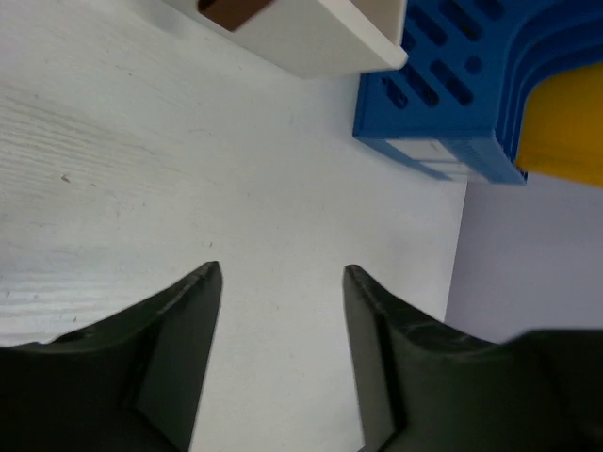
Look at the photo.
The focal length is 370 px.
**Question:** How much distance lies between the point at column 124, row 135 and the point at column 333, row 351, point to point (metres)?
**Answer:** Around 0.298 m, point to point.

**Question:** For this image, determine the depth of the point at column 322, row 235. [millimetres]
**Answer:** It's about 351 mm away.

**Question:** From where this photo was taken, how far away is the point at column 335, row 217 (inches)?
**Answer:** Roughly 14.4 in from the viewpoint.

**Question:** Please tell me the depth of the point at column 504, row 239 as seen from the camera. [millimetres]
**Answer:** 786 mm.

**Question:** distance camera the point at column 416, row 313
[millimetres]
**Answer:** About 93 mm from the camera.

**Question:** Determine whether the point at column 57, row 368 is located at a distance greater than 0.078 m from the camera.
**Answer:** no

